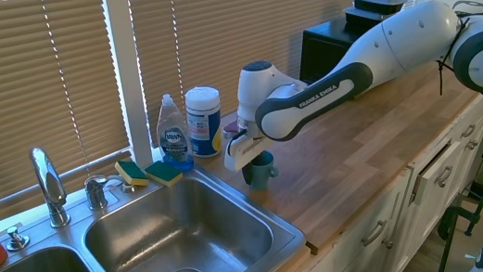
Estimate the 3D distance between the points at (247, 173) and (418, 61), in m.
0.500
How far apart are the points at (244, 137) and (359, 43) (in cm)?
35.0
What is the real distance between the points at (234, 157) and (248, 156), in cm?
5.9
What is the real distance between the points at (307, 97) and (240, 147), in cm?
23.3
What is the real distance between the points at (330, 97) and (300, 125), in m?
0.085
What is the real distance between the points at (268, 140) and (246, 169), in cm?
9.9
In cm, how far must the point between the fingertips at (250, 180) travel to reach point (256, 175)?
2.1
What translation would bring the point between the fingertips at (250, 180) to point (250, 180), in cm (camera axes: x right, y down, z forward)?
-0.1, -0.3, -2.7
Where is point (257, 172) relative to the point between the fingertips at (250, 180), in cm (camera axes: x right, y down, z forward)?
1.8, -2.5, -1.3
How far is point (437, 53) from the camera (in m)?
0.677
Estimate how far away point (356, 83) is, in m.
0.703
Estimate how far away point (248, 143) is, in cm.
92.8
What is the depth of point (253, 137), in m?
0.938
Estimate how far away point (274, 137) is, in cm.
79.7
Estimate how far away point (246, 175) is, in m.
1.018
